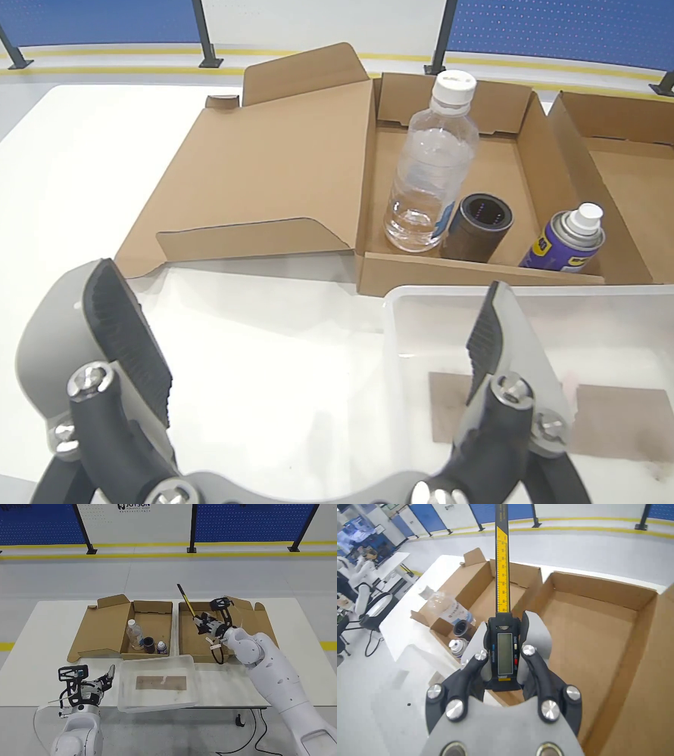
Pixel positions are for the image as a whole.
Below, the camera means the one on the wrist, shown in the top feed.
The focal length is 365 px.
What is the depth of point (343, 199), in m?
0.365
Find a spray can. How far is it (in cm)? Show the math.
Position in the image: (566, 243)
Edges: (550, 270), (594, 203)
Apparent span = √((594 − 550)² + (270 − 203)²) = 80 px
Real span ≈ 6.3 cm
Depth = focal length × real span / apparent span = 365 × 6.3 / 80 = 28.7 cm
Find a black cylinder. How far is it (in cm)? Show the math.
Position in the image: (481, 223)
Edges: (452, 219), (501, 241)
Apparent span = √((501 − 452)² + (241 − 219)²) = 54 px
Real span ≈ 4.8 cm
Depth = focal length × real span / apparent span = 365 × 4.8 / 54 = 32.4 cm
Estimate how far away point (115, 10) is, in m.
2.257
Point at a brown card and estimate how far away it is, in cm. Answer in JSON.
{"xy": [623, 424], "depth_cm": 29.0}
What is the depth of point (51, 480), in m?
0.077
